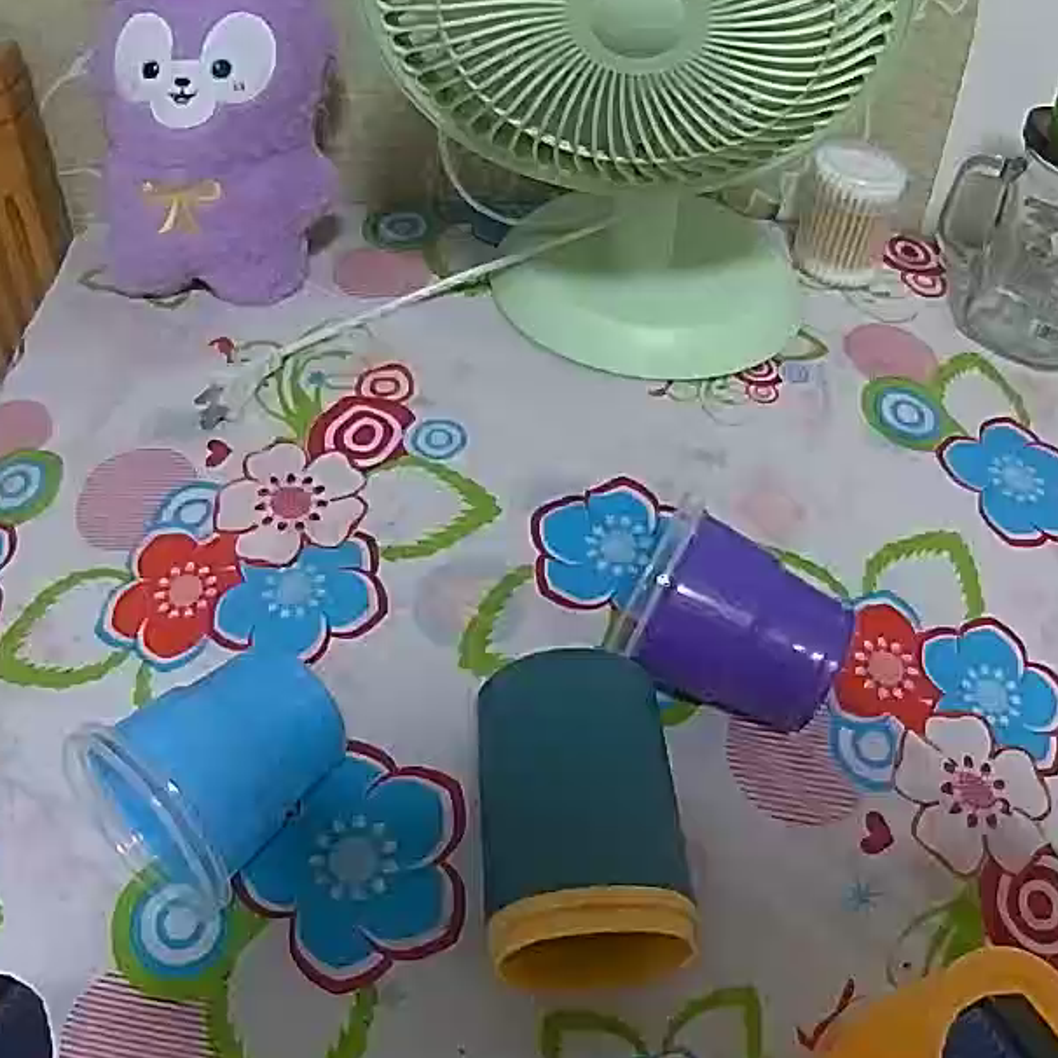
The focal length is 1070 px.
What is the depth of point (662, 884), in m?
0.323
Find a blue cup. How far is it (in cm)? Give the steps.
Position in the image: (192, 786)
Edge pixels: (142, 709), (284, 822)
Size in the image = √((284 − 142)² + (822 − 709)²) = 181 px
Physical size ≈ 6.1 cm
Distance = focal length × physical size ÷ size in the image = 1070 × 6.1 ÷ 181 = 36.1 cm
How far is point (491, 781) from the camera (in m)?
0.356
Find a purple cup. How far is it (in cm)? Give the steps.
Position in the image: (716, 613)
Edge pixels: (643, 571), (826, 692)
Size in the image = √((826 − 643)² + (692 − 571)²) = 219 px
Physical size ≈ 8.0 cm
Distance = focal length × physical size ÷ size in the image = 1070 × 8.0 ÷ 219 = 39.1 cm
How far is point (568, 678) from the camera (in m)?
0.365
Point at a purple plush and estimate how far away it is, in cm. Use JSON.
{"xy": [212, 61], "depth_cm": 47.3}
